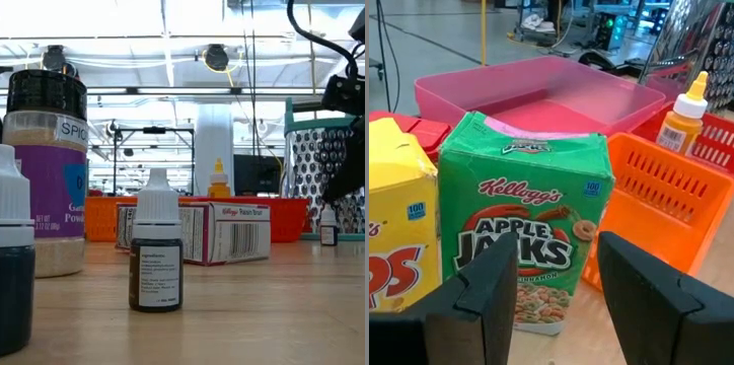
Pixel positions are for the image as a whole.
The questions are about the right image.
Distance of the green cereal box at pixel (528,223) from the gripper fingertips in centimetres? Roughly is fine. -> 4 centimetres
